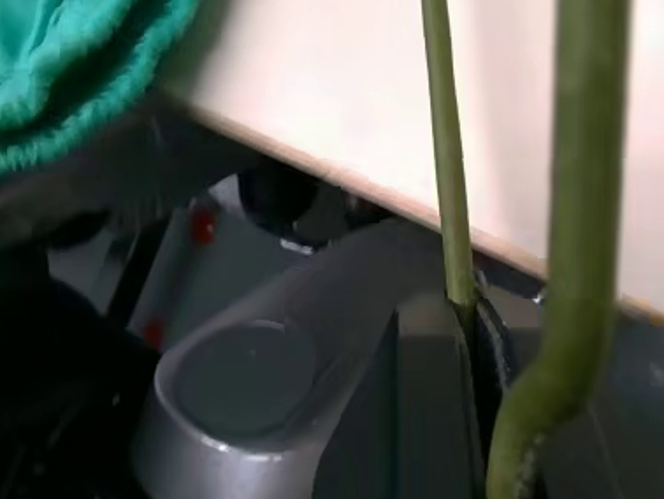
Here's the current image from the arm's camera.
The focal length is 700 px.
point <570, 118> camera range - 48 millimeters
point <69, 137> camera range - 161 millimeters
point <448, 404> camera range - 67 millimeters
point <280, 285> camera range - 337 millimeters
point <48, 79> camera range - 155 millimeters
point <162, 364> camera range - 300 millimeters
